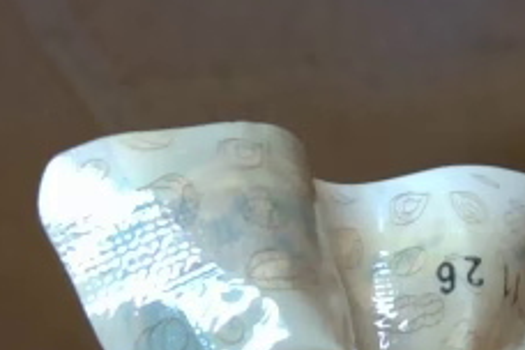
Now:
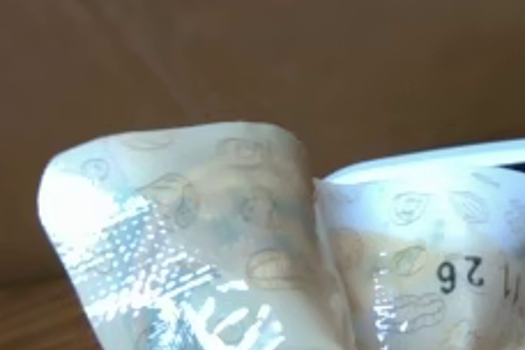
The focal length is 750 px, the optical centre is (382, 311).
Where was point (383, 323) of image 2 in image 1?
moved
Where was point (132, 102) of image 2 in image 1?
hidden
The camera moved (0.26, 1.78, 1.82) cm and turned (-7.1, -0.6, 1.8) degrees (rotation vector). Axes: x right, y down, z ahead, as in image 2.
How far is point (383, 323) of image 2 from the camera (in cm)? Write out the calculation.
Same point in image 1: it moved, so can't triangulate
Depth by eye ~ 9.1 cm
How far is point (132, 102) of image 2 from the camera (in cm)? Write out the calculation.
Same point in image 1: hidden, so can't triangulate
Depth by eye ~ 26.3 cm
